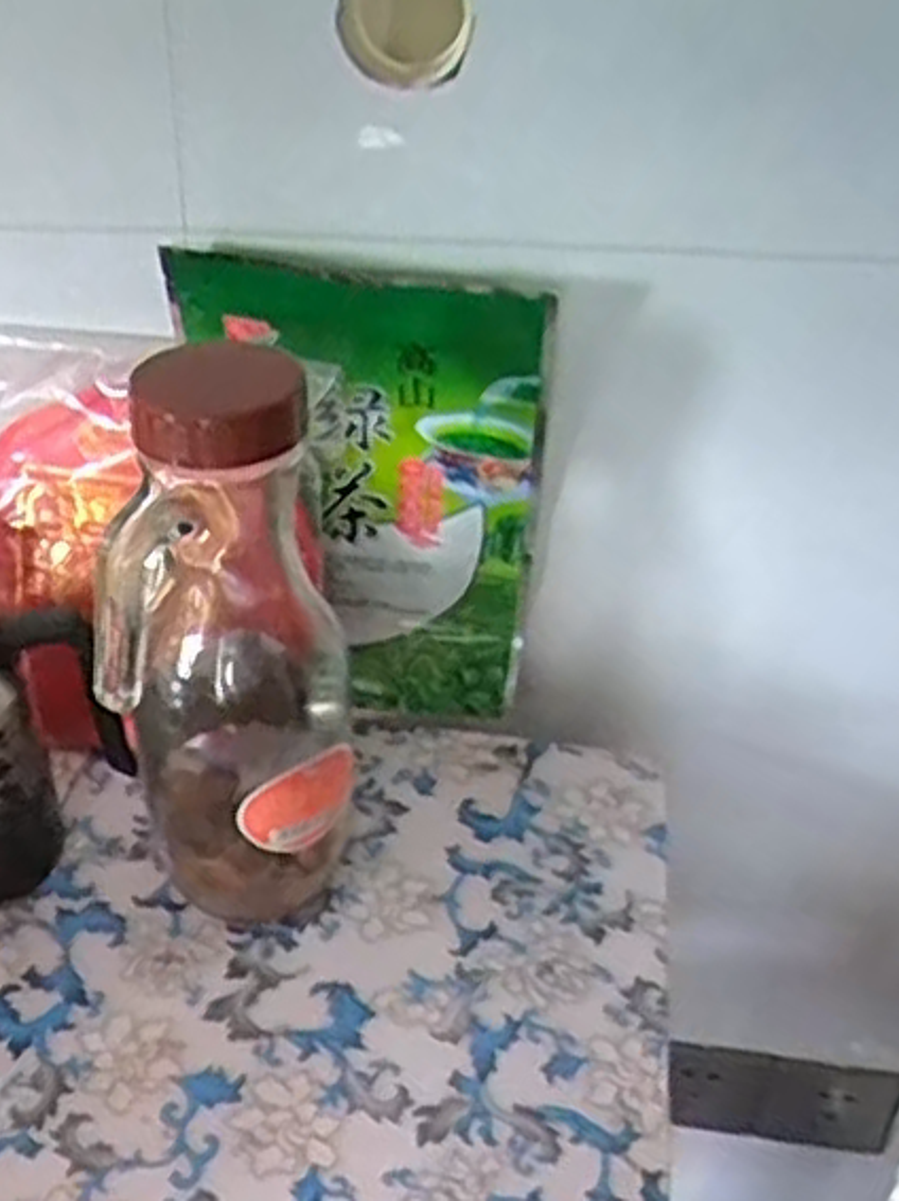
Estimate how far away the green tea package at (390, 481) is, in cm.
62.4
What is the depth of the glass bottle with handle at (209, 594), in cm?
52.9
